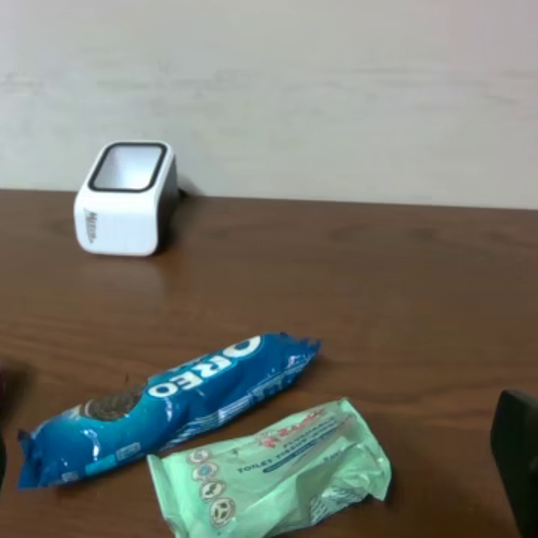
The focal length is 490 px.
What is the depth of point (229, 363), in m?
0.310
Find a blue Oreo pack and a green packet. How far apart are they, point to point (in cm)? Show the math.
Blue Oreo pack: pixel (132, 425), depth ≈ 27.4 cm
Green packet: pixel (251, 486), depth ≈ 23.5 cm
Gap in the image plane ≈ 6.9 cm
Depth gap = 27.4 − 23.5 = 3.9 cm
Straight-line distance = √(gap in the image plane² + depth gap²) = √(6.9² + 3.9²) = 7.9 cm
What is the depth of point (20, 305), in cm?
43.1
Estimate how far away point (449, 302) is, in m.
0.413
